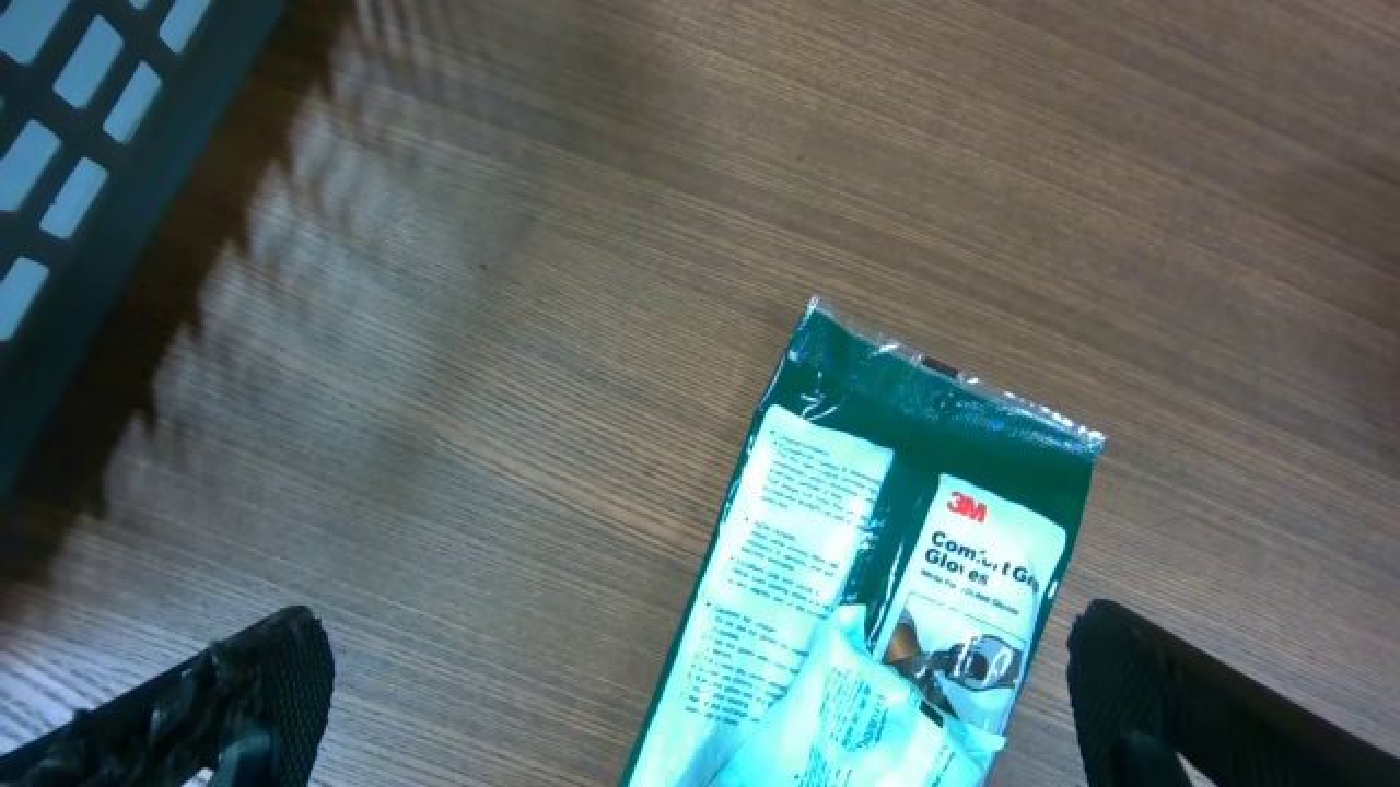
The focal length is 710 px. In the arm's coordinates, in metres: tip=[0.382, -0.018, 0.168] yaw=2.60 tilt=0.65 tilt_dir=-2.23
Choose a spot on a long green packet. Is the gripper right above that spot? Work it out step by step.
Long green packet: pixel (902, 512)
Where the gripper would land: (657, 572)
Error right in the picture: about 0.092 m
Error up in the picture: about 0.024 m
Picture right, in the arm's axes = (cos(yaw), sin(yaw)) = (cos(2.60), sin(2.60)) = (-0.857, 0.516)
Picture up, in the arm's axes = (-sin(yaw), cos(yaw)) = (-0.516, -0.857)
Move = error right * picture right + error up * picture up = 0.092 * (-0.857, 0.516) + 0.024 * (-0.516, -0.857) = (-0.091, 0.027) m
Goal = tip + move = (0.382, -0.018) + (-0.091, 0.027) = (0.291, 0.009) m
Length of the move = sqrt((-0.091)^2 + 0.027^2) = 0.095 m
Lined up (within 0.02 m)? 0.095 >= 0.02, so no
